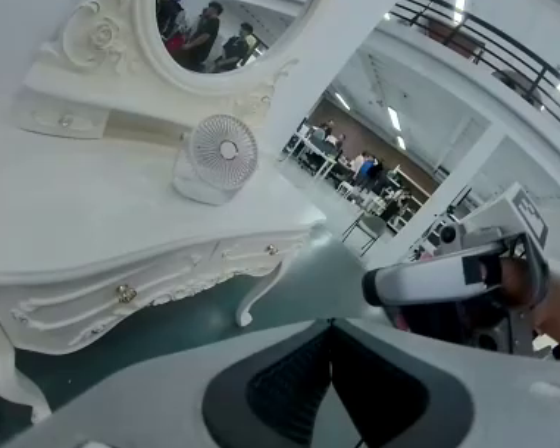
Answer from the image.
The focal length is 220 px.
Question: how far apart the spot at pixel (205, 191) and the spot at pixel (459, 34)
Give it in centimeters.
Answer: 377.8 centimeters or so.

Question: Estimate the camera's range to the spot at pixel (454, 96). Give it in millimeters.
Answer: 1863 millimeters from the camera.

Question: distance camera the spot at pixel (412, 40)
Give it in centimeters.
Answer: The spot at pixel (412, 40) sits about 192.9 centimeters away.

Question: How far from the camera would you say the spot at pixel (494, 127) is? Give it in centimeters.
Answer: Somewhere near 158.3 centimeters.

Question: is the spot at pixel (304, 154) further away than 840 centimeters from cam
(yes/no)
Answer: no

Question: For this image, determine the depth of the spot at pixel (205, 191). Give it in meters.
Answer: I'd say 0.467 meters.

